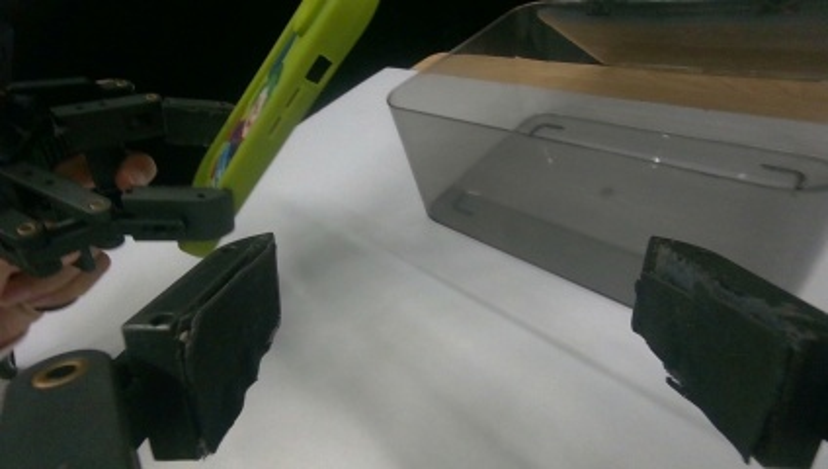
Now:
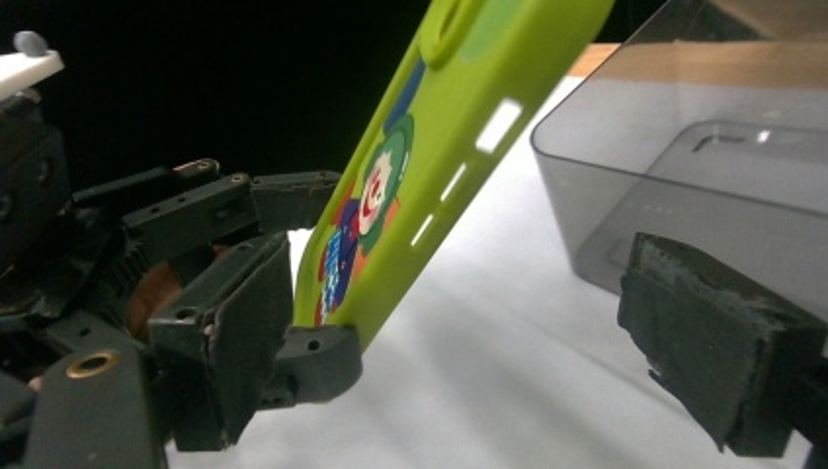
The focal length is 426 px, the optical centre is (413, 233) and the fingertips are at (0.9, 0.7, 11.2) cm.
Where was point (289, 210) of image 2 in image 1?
[193, 126]
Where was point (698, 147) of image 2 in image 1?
[533, 131]
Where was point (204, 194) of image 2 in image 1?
[121, 103]
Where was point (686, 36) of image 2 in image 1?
[520, 54]
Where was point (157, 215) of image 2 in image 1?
[81, 112]
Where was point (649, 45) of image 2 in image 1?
[489, 57]
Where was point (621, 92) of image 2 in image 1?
[467, 87]
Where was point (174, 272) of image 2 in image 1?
[89, 166]
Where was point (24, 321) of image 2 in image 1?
out of view
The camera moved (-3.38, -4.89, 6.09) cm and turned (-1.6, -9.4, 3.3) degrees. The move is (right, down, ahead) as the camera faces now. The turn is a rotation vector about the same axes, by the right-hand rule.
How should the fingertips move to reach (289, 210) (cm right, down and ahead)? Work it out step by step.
Match in image 1: (193, 126)
Lens distortion: small
Corrected for the turn = (193, 126) rotated by (1.6, 9.4, -3.3) degrees = (269, 131)
Shift in y = 131 − 210 = -79 px
Pixels from centre = 131 − 233 = -102 px
Depth = (focal length × move down − pixels from centre × move ahead) / shift = (426 × (-4.89) − (-102) × 6.09) / (-79) = (-2083.14 − (-621.18)) / (-79) = -1461.96 / (-79) = 18.5 cm
Right of the camera = (x − centre x) × depth / focal length = (289 − 413) × 18.5 / 426 = -5.4 cm
Down from the camera = (y − centre y) × depth / focal length = (210 − 233) × 18.5 / 426 = -1.0 cm
From the fingertips = (right, down, depth) − fingertips = (-5.4, -1.0, 18.5) − (0.9, 0.7, 11.2) = (-6.3, -1.7, 7.3) cm
If I closed now, would that point be between the fingertips? no
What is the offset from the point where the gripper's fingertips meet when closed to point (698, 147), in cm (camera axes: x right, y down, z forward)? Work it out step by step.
Match in image 1: (533, 131)
Lens distortion: small
Corrected for the turn = (533, 131) rotated by (1.6, 9.4, -3.3) degrees = (607, 102)
Shift in x = 607 − 698 = -91 px
Pixels from centre = 607 − 413 = 194 px
Depth = (focal length × move right − pixels from centre × move ahead) / shift = (426 × (-3.38) − 194 × 6.09) / (-91) = (-1439.88 − 1181.46) / (-91) = -2621.34 / (-91) = 28.8 cm
Right of the camera ≈ 19.5 cm
Down from the camera ≈ -5.9 cm
From the fingertips = (right, down, depth) − fingertips = (19.5, -5.9, 28.8) − (0.9, 0.7, 11.2) = (18.6, -6.6, 17.6) cm
If I closed now, would that point be between the fingertips? no
